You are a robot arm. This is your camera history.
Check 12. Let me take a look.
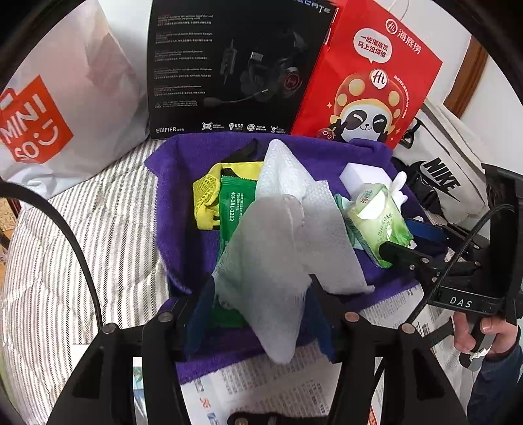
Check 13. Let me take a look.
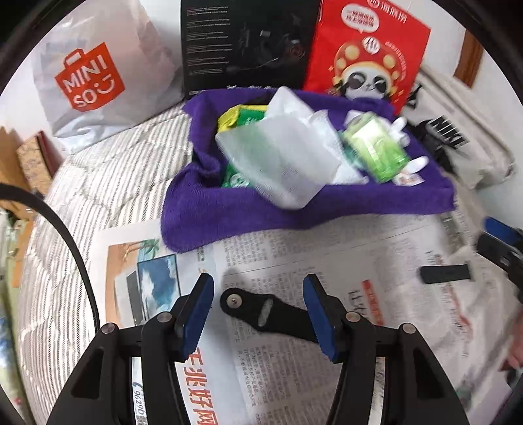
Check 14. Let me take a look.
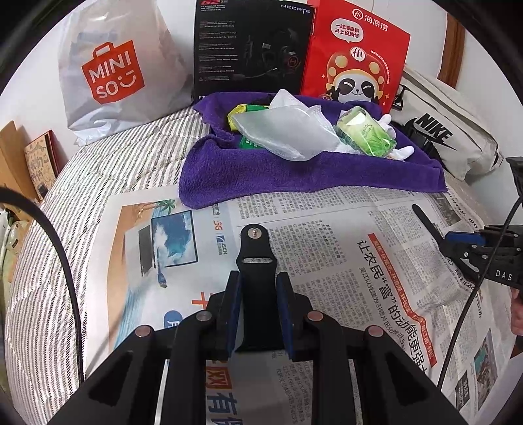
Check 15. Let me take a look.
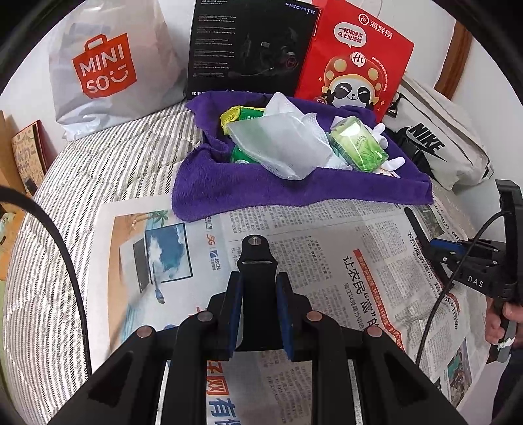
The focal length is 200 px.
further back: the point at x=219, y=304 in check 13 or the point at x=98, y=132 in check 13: The point at x=98, y=132 in check 13.
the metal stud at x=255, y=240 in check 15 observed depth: 5.6 inches.
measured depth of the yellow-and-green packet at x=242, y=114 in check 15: 9.1 inches.
